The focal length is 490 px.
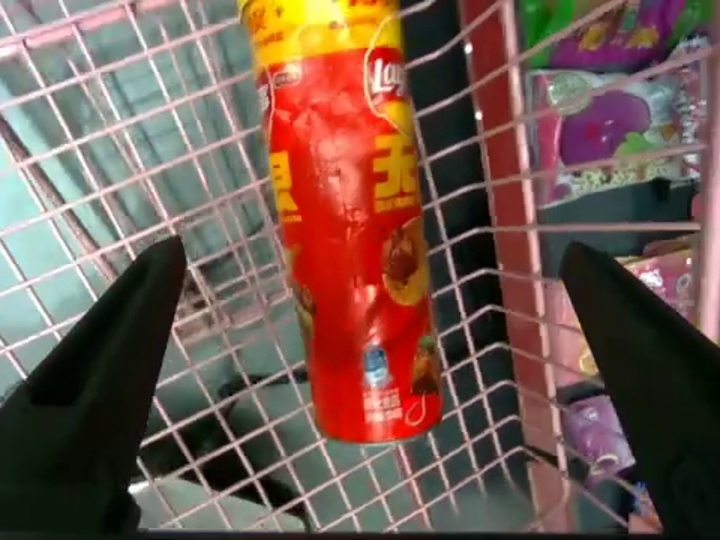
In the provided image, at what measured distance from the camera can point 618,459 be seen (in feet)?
1.548

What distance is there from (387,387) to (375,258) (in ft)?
0.184

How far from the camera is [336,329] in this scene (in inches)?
8.03

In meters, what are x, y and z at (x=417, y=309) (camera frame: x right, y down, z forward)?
(0.024, 0.017, 0.209)

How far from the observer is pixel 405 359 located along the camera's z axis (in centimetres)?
20.9

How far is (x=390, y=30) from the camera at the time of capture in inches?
7.16

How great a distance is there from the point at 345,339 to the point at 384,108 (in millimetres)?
93

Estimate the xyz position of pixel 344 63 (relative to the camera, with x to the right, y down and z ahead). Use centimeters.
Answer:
(-0.6, -7.4, 17.7)

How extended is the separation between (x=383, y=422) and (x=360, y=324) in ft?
0.148

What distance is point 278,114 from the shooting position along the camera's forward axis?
7.43 inches

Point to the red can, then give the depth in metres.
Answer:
(348, 257), 0.195 metres

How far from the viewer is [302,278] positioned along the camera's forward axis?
205mm

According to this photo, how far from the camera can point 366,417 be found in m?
0.209

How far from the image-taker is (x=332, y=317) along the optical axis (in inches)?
8.01

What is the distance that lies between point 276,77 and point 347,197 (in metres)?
0.052
